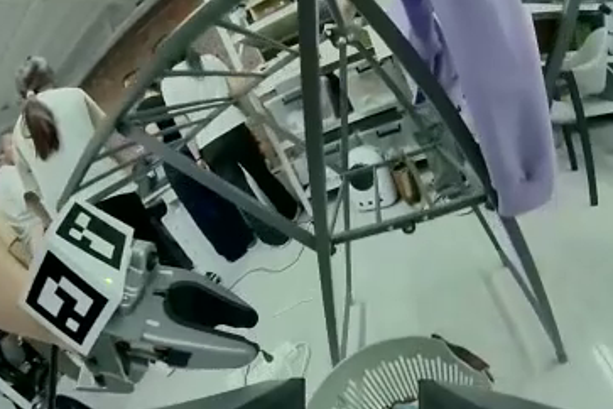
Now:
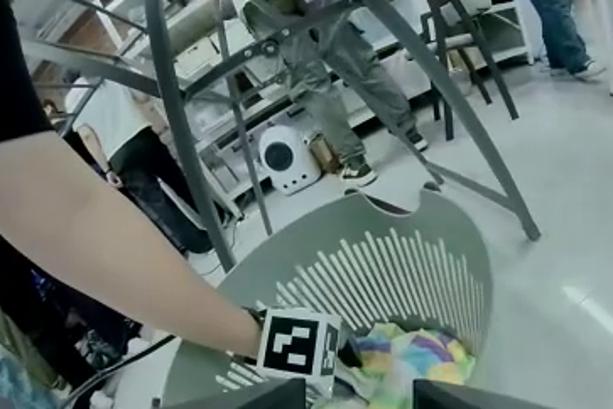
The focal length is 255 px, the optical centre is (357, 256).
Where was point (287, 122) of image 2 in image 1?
[375, 142]
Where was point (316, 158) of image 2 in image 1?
[396, 185]
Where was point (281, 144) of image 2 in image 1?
[365, 165]
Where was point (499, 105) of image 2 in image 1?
[581, 178]
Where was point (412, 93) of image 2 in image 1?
hidden
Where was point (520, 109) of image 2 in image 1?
[601, 191]
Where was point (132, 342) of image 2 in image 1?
hidden
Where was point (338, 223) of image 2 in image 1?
[419, 348]
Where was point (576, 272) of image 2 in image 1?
[577, 404]
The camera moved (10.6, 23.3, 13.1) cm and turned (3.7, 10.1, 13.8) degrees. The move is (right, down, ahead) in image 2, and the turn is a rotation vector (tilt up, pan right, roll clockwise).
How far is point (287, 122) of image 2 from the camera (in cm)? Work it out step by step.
Match in image 1: (375, 142)
Lens distortion: too large to triangulate
Depth: about 152.3 cm
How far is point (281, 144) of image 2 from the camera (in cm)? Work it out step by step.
Match in image 1: (365, 165)
Lens distortion: too large to triangulate
Depth: about 136.2 cm
